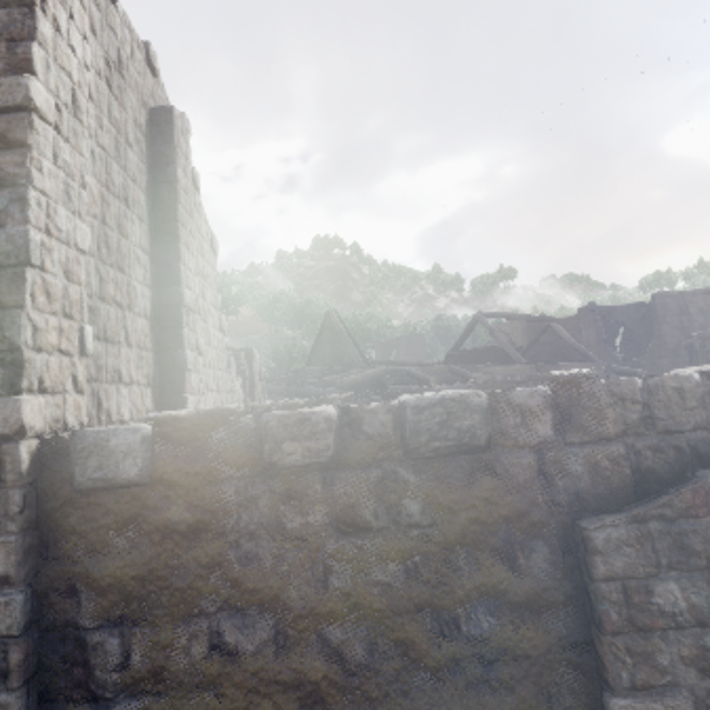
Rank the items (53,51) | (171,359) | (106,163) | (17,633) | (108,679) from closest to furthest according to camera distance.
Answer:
(17,633) → (108,679) → (53,51) → (106,163) → (171,359)

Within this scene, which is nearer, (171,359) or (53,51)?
(53,51)

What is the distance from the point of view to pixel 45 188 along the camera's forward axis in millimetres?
5400

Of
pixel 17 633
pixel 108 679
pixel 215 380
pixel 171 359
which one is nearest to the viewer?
pixel 17 633

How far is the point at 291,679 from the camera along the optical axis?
5250 millimetres

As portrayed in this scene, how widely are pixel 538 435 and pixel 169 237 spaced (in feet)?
22.4

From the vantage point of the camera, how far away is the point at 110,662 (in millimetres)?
5223

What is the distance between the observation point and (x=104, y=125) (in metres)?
7.89

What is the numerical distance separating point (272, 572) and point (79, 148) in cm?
425

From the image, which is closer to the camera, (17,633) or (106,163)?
(17,633)

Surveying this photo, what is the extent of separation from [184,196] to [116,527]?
680cm

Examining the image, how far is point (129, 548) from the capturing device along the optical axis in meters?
5.28

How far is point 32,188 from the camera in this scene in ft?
16.9

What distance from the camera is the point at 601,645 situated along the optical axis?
5.14 metres

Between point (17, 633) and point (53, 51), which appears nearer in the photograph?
point (17, 633)

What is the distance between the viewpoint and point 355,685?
5268 millimetres

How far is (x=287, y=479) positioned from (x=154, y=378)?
5074mm

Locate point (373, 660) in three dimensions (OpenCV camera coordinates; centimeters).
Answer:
(10, 212, 528)

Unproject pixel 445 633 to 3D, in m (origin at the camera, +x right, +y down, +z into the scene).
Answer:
(0.61, 1.93, 5.33)

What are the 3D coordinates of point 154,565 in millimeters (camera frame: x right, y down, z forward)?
(-1527, 1536, 5258)

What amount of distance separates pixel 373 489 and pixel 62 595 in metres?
2.46

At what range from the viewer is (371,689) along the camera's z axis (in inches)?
208

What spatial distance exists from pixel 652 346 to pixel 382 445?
42771 mm
